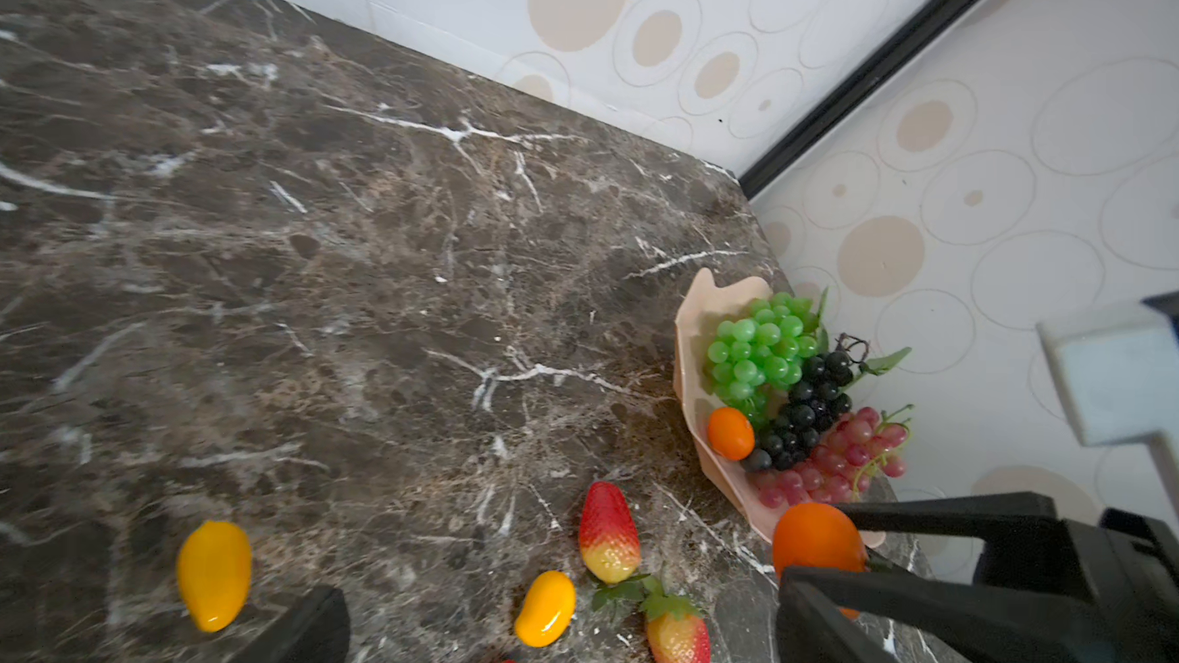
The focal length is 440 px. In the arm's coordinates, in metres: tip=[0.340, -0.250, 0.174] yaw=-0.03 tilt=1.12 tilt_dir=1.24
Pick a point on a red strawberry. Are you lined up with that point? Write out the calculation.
Red strawberry: at (606, 530)
Going straight down, the gripper lands at: (373, 642)
Error right in the image ≈ 0.118 m
Error up in the image ≈ 0.056 m
Image right, in the arm's axes = (cos(yaw), sin(yaw)) = (cos(-0.03), sin(-0.03)) = (1.000, -0.030)
Image up, in the arm's axes = (-sin(yaw), cos(yaw)) = (0.030, 1.000)
Move = error right × image right + error up × image up = 0.118 × (1.000, -0.030) + 0.056 × (0.030, 1.000) = (0.120, 0.052) m
Goal = tip + move = (0.340, -0.250) + (0.120, 0.052) = (0.460, -0.198) m
Distance to move = √(0.120² + 0.052²) = 0.131 m
Lined up (within 0.02 m)? 0.131 ≥ 0.02, so no
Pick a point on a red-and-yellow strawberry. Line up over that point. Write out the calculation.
Red-and-yellow strawberry: at (677, 631)
Going straight down, the gripper lands at: (373, 642)
Error right in the image ≈ 0.170 m
Error up in the image ≈ 0.006 m
Image right, in the arm's axes = (cos(yaw), sin(yaw)) = (cos(-0.03), sin(-0.03)) = (1.000, -0.030)
Image up, in the arm's axes = (-sin(yaw), cos(yaw)) = (0.030, 1.000)
Move = error right × image right + error up × image up = 0.170 × (1.000, -0.030) + 0.006 × (0.030, 1.000) = (0.170, 0.001) m
Goal = tip + move = (0.340, -0.250) + (0.170, 0.001) = (0.510, -0.249) m
Distance to move = √(0.170² + 0.001²) = 0.170 m
Already lined up (within 0.02 m)? 0.170 ≥ 0.02, so no
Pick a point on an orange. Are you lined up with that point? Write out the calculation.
Orange: at (729, 431)
Going straight down, the gripper lands at: (373, 642)
Error right in the image ≈ 0.257 m
Error up in the image ≈ 0.148 m
Image right, in the arm's axes = (cos(yaw), sin(yaw)) = (cos(-0.03), sin(-0.03)) = (1.000, -0.030)
Image up, in the arm's axes = (-sin(yaw), cos(yaw)) = (0.030, 1.000)
Move = error right × image right + error up × image up = 0.257 × (1.000, -0.030) + 0.148 × (0.030, 1.000) = (0.261, 0.140) m
Goal = tip + move = (0.340, -0.250) + (0.261, 0.140) = (0.601, -0.110) m
Distance to move = √(0.261² + 0.140²) = 0.296 m
Lined up (within 0.02 m)? 0.296 ≥ 0.02, so no
